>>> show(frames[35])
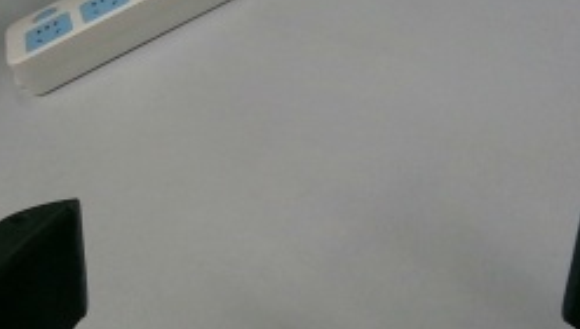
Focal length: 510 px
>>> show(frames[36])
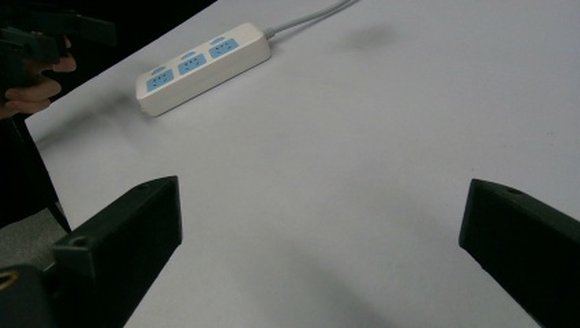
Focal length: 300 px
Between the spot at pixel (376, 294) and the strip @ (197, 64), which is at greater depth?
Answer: The strip @ (197, 64) is more distant.
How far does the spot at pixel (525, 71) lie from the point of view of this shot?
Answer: Maybe 21.5 centimetres.
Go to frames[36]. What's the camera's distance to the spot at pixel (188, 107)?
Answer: Approximately 34.0 centimetres.
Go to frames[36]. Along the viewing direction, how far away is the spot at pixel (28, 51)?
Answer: About 28.2 centimetres.
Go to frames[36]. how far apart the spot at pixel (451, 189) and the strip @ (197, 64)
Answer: 28.7 centimetres
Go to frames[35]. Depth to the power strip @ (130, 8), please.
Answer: It's about 32.5 centimetres away.
